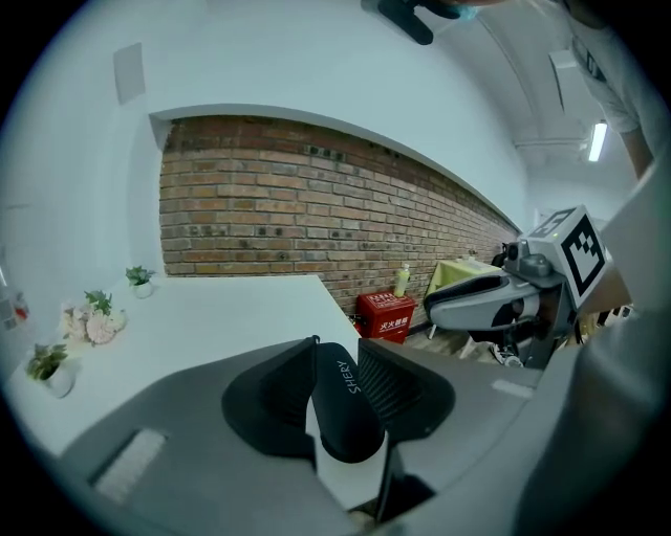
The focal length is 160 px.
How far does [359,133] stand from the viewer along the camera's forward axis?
25.04 inches

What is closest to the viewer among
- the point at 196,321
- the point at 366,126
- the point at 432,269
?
the point at 196,321

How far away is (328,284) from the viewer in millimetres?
890

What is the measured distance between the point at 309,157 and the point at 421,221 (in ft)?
2.83

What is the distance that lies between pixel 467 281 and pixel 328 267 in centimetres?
73.3

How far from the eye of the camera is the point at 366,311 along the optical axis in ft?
2.96

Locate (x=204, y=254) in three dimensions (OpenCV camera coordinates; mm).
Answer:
(-614, -37, 599)

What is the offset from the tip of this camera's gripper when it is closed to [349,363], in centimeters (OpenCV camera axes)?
(0.6, 7.5, 7.0)

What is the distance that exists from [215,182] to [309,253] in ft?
1.83

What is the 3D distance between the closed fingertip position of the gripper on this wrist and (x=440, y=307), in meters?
0.09

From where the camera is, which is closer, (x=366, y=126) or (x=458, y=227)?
(x=366, y=126)

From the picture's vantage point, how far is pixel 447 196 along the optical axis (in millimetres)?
1104

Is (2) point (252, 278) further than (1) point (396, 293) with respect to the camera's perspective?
No

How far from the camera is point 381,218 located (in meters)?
0.91

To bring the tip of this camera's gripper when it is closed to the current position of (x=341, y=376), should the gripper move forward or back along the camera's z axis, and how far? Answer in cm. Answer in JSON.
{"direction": "forward", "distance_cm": 5.0}

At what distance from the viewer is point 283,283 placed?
0.52 m

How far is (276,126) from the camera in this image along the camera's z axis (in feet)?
1.85

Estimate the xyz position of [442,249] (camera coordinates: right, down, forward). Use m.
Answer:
(0.919, -0.116, 1.239)

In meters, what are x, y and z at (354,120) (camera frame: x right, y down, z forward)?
(0.073, -0.634, 0.560)

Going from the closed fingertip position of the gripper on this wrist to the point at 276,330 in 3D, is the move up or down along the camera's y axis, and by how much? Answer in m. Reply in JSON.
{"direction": "down", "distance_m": 0.087}

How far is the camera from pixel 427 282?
126.0 centimetres

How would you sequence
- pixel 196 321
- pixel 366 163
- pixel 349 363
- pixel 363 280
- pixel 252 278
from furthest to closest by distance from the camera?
pixel 363 280 → pixel 366 163 → pixel 252 278 → pixel 196 321 → pixel 349 363

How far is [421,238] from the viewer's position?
109.4cm

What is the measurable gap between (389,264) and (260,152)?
968 mm

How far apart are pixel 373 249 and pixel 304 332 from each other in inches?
28.98

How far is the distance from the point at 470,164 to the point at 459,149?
20.2cm

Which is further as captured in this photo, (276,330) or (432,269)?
(432,269)
